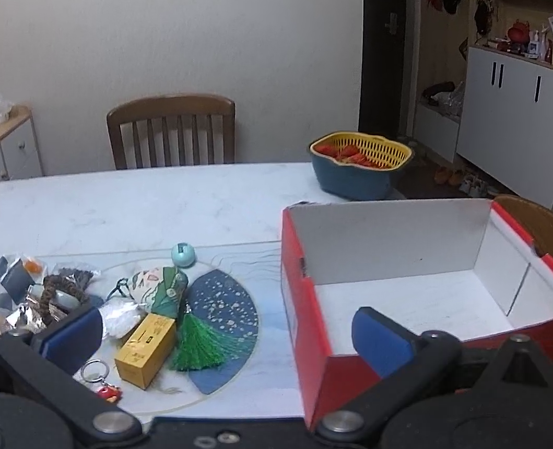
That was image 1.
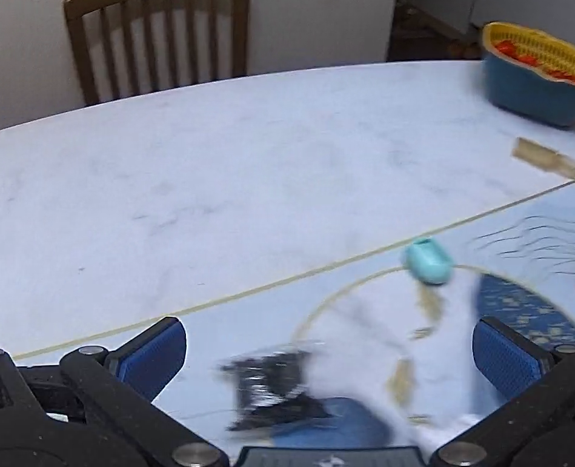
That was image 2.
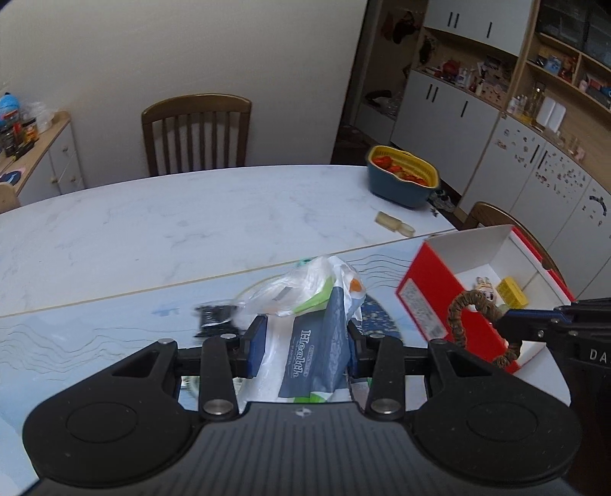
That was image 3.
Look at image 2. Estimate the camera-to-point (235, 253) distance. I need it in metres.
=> Roughly 0.345 m from the viewpoint.
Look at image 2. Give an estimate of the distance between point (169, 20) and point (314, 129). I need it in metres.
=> 0.755 m or so.
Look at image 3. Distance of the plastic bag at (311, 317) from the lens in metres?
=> It's 0.124 m away.
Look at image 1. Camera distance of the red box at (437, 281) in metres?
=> The camera is 0.486 m from the red box at (437, 281).
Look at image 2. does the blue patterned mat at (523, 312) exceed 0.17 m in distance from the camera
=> Yes.
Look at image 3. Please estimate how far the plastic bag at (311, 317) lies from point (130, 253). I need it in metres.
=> Roughly 0.390 m.
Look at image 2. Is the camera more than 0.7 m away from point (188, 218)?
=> No.
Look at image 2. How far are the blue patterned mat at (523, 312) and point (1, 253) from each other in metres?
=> 0.426 m
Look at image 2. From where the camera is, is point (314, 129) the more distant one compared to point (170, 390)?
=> Yes.
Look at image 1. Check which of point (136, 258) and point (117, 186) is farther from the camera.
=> Probably point (117, 186).
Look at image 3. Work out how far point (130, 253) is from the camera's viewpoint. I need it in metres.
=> Roughly 0.396 m from the viewpoint.
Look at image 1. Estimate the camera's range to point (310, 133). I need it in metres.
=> Close to 1.534 m.
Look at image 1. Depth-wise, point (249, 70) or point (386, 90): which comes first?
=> Point (249, 70) is nearer.
